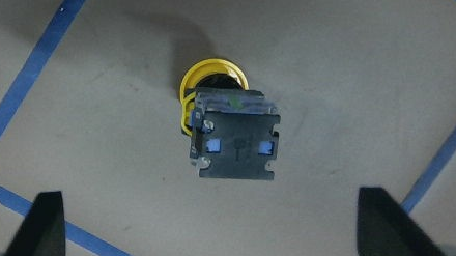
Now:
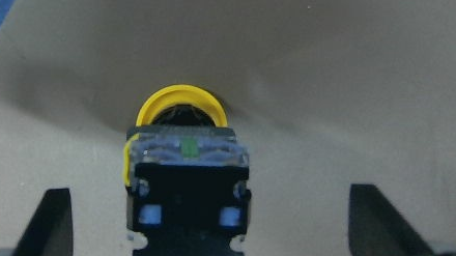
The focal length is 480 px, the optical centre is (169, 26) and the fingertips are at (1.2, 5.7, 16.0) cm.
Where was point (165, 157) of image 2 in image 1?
[221, 108]
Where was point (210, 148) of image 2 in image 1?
[249, 103]
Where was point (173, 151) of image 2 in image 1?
[225, 105]
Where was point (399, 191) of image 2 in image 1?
[371, 142]
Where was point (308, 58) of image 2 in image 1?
[308, 42]
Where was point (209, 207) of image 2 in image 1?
[252, 141]
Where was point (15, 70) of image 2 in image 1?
[88, 45]
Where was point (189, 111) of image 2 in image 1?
[226, 78]
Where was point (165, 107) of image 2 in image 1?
[205, 75]
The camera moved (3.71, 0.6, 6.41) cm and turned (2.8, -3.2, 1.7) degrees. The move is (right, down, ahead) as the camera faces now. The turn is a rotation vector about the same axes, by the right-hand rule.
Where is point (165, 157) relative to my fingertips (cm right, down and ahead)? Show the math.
In image 1: (221, 108)
Lens distortion: small
Corrected for the turn = (221, 108) rotated by (-2.8, 3.2, -1.7) degrees = (252, 131)
Shift in x = 252 - 165 = 87 px
Pixels from centre = 252 - 169 = 83 px
Depth = (focal length * move right - pixels from centre * move ahead) / shift = (480 * 3.71 - 83 * 6.41) / 87 = (1780.8 - 532.03) / 87 = 1248.77 / 87 = 14.4 cm
Right of the camera = (x - centre x) * depth / focal length = (165 - 169) * 14.4 / 480 = -0.1 cm
Down from the camera = (y - centre y) * depth / focal length = (157 - 26) * 14.4 / 480 = 3.9 cm
From the fingertips = (right, down, depth) - fingertips = (-0.1, 3.9, 14.4) - (1.2, 5.7, 16.0) = (-1.3, -1.8, -1.6) cm
If I closed now, would that point be between the fingertips? no
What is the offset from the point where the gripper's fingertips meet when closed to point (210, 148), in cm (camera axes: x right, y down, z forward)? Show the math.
In image 1: (249, 103)
Lens distortion: small
Corrected for the turn = (249, 103) rotated by (-2.8, 3.2, -1.7) degrees = (280, 125)
Shift in x = 280 - 210 = 70 px
Pixels from centre = 280 - 169 = 111 px
Depth = (focal length * move right - pixels from centre * move ahead) / shift = (480 * 3.71 - 111 * 6.41) / 70 = (1780.8 - 711.51) / 70 = 1069.29 / 70 = 15.3 cm
Right of the camera = (x - centre x) * depth / focal length = (210 - 169) * 15.3 / 480 = 1.3 cm
Down from the camera = (y - centre y) * depth / focal length = (148 - 26) * 15.3 / 480 = 3.9 cm
From the fingertips = (right, down, depth) - fingertips = (1.3, 3.9, 15.3) - (1.2, 5.7, 16.0) = (0.1, -1.8, -0.7) cm
If I closed now, would that point be between the fingertips? no
